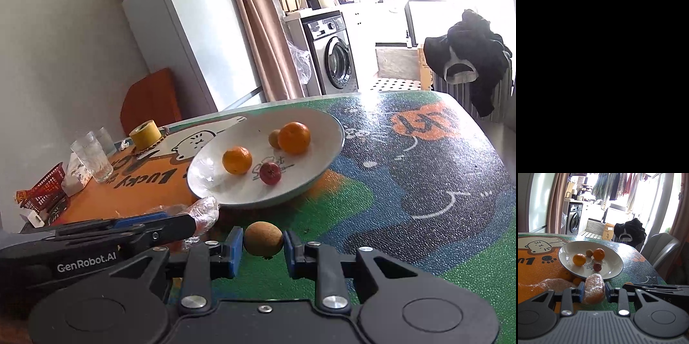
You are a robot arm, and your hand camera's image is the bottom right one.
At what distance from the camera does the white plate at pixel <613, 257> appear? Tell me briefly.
About 35.0 cm from the camera.
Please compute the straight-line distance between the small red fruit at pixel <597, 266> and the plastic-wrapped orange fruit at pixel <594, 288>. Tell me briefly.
Best guess: 16.0 cm.
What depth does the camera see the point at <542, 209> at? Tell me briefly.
81.3 cm.
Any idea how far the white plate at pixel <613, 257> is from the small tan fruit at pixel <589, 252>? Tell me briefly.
I get 8.7 cm.
